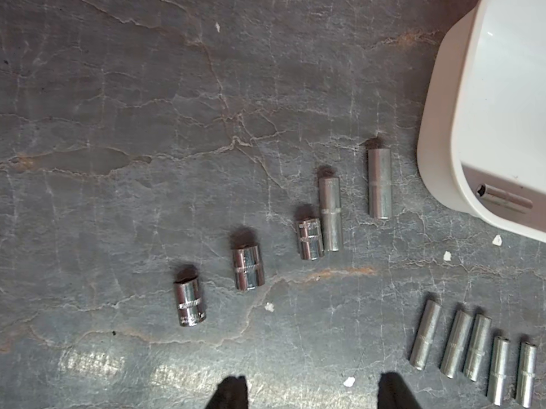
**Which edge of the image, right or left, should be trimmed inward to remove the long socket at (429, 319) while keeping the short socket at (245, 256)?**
right

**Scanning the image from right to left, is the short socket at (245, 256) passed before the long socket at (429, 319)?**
no

